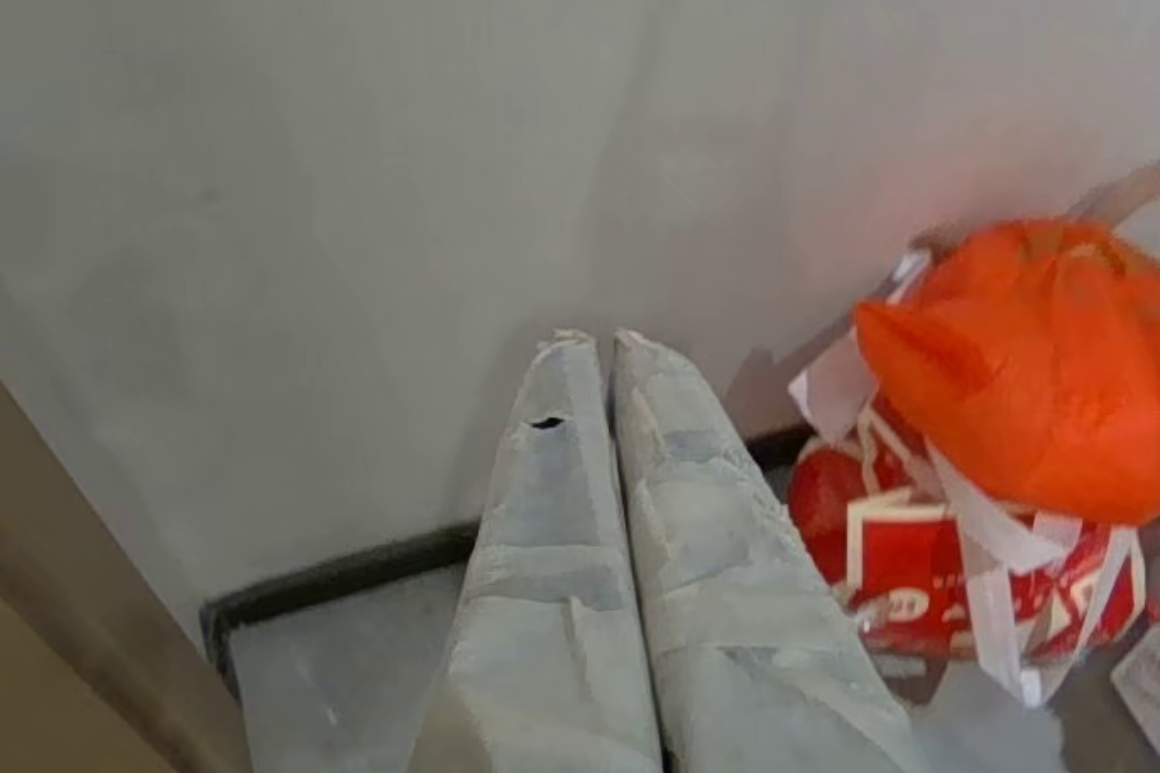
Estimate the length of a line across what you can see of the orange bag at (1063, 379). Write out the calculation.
True size: about 19.8 cm
Endpoints: (974, 233), (1149, 519)
Size in the image = sqrt((1149 - 974)^2 + (519 - 233)^2) = 335 px
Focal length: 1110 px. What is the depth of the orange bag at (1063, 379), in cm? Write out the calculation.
Distance = focal length * true size / size in the image = 1110 * 19.8 / 335 = 65.6 cm
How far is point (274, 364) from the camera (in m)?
0.638
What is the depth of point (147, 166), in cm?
49.9
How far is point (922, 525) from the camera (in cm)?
66.7
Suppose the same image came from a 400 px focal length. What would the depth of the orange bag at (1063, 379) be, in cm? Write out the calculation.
Distance = focal length * true size / size in the image = 400 * 19.8 / 335 = 23.6 cm
